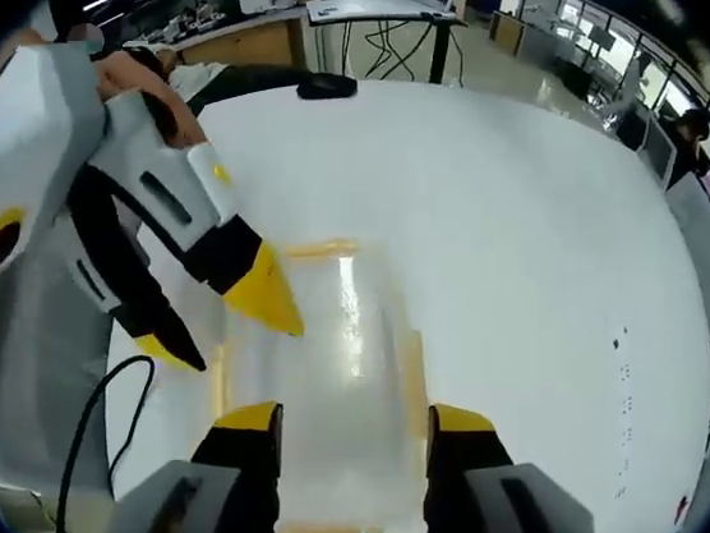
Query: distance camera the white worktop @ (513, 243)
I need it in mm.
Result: About 252 millimeters.
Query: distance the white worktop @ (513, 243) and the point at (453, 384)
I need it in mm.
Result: About 161 millimeters.
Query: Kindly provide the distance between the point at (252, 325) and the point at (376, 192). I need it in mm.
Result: About 182 millimeters.
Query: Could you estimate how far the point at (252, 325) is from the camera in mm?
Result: About 215 millimeters.
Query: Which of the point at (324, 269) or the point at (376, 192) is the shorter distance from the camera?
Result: The point at (324, 269).
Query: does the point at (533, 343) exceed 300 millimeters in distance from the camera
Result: Nope.
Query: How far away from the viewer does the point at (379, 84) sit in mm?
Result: About 407 millimeters.
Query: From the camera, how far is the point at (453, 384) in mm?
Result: About 192 millimeters.
